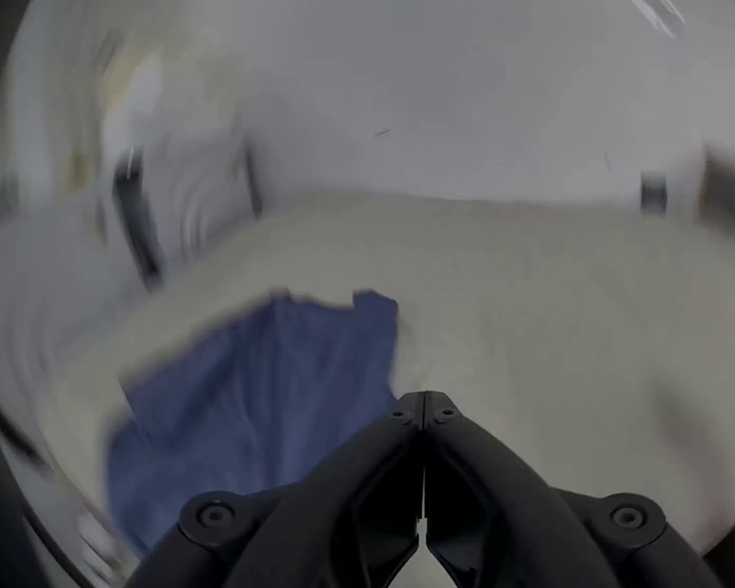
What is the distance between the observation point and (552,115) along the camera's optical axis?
87.8 centimetres

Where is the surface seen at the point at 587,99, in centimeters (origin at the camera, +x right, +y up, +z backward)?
(86.2, 78.1, -79.1)

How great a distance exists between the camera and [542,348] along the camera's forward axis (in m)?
0.425

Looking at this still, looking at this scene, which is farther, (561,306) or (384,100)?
(384,100)

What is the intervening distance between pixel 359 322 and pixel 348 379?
4.25 inches

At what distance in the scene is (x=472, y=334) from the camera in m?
0.460

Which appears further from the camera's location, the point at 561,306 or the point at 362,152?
the point at 362,152

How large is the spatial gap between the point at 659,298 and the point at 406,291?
2.189 ft

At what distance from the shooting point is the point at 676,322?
43.1 centimetres

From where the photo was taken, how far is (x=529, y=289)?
56.3cm

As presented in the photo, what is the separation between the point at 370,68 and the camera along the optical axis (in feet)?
3.120

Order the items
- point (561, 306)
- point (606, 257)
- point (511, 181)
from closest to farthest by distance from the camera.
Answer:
1. point (561, 306)
2. point (606, 257)
3. point (511, 181)

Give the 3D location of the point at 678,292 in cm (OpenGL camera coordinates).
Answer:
(86.4, -2.6, -52.1)

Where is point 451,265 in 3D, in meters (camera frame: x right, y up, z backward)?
(0.186, 0.064, -0.644)

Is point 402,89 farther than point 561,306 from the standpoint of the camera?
Yes

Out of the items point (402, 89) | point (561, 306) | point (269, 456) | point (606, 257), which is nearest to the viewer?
point (269, 456)

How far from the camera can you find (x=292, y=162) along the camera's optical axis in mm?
1245

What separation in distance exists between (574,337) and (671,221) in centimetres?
130.8

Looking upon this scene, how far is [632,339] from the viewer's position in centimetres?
41.5

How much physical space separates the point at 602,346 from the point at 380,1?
1344 millimetres

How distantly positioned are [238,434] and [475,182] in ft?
3.852

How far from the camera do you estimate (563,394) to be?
1.148 ft

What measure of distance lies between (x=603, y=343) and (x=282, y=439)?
21.03 inches
